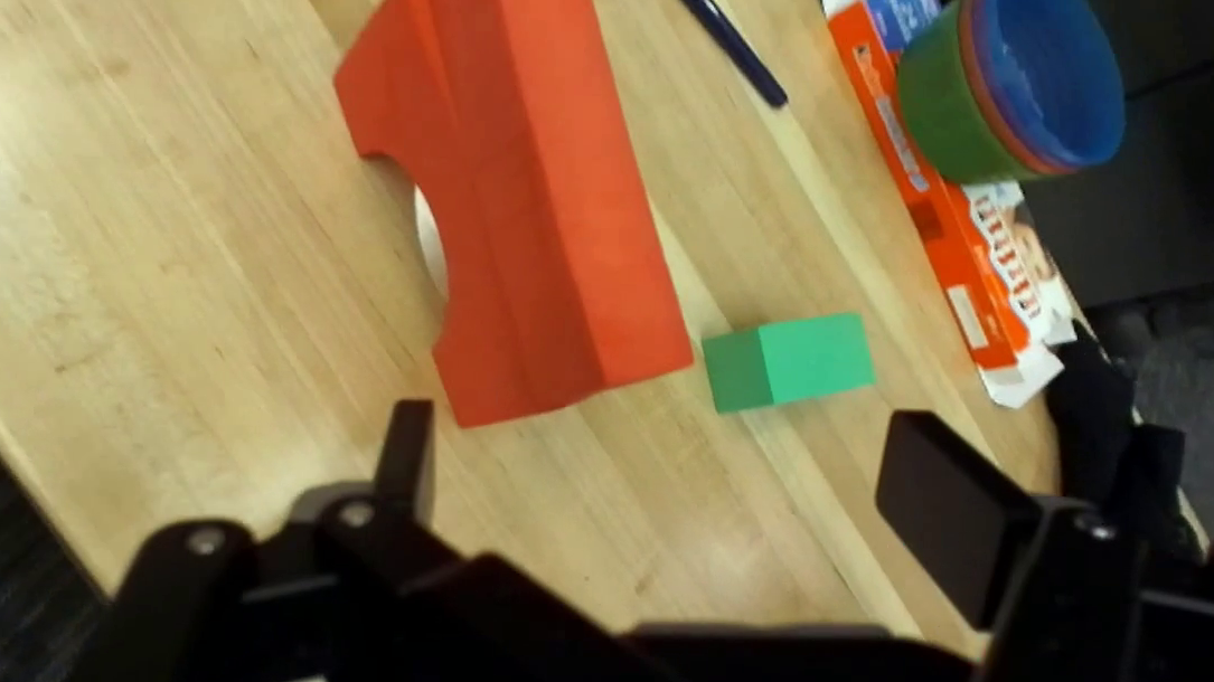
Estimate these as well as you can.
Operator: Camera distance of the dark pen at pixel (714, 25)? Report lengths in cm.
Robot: Relative to the camera, the dark pen at pixel (714, 25) sits at a depth of 44.6 cm.
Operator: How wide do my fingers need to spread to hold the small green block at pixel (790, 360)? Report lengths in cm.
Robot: To fit around the small green block at pixel (790, 360), the fingers should spread 3.8 cm.
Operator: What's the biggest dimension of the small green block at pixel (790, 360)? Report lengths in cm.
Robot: The longest measurement of the small green block at pixel (790, 360) is around 8.3 cm.
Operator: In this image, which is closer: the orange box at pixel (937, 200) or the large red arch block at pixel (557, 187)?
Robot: The nearer to the camera, of the orange box at pixel (937, 200) and the large red arch block at pixel (557, 187), is the large red arch block.
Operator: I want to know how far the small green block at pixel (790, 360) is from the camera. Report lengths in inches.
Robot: From the lens, the small green block at pixel (790, 360) is about 15.1 in away.
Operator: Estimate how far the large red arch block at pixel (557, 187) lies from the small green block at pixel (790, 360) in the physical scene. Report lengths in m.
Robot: The distance of the small green block at pixel (790, 360) from the large red arch block at pixel (557, 187) is about 0.194 m.
